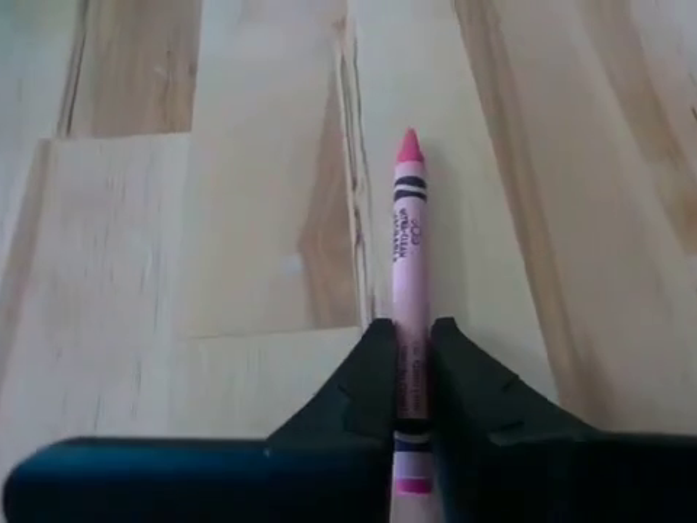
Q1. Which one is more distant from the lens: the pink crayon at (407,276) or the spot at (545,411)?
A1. the pink crayon at (407,276)

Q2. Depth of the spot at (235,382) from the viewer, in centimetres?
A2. about 8.5 cm

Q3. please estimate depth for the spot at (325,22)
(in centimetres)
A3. about 11.8 cm

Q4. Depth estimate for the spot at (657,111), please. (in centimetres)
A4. about 10.5 cm

